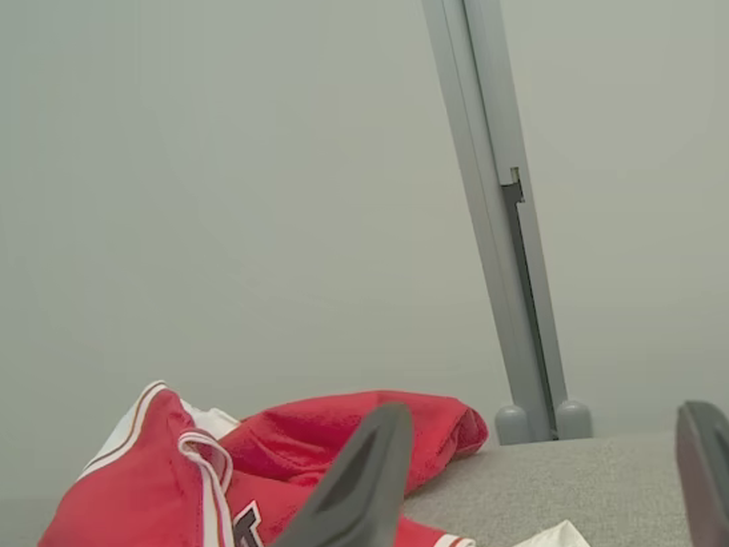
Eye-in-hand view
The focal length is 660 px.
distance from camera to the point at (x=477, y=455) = 16 in
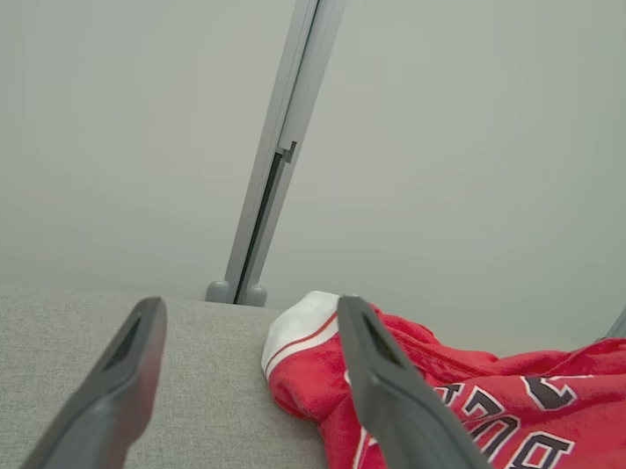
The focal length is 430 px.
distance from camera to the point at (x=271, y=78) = 26 in
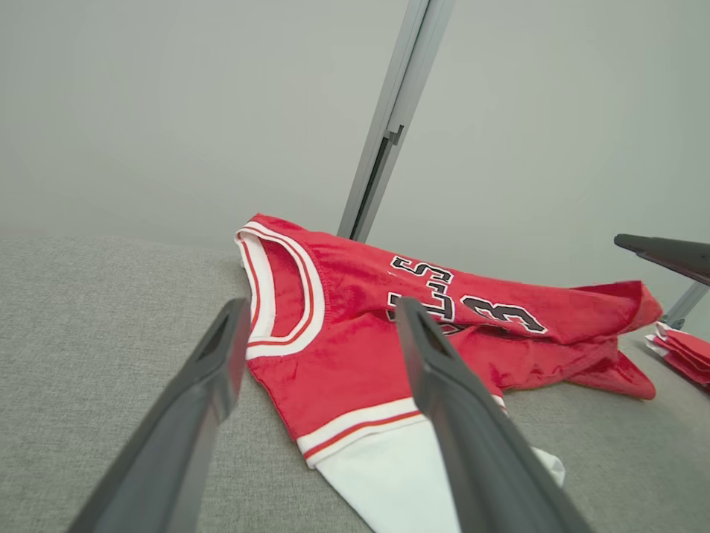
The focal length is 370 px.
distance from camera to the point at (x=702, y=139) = 31 in
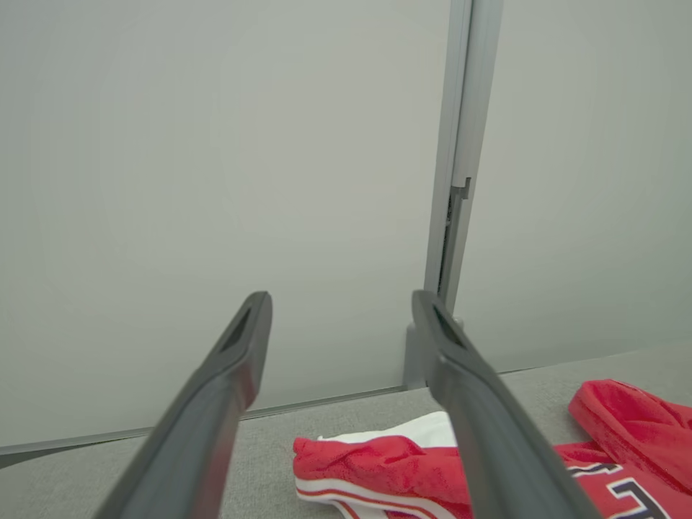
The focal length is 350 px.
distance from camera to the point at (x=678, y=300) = 29 in
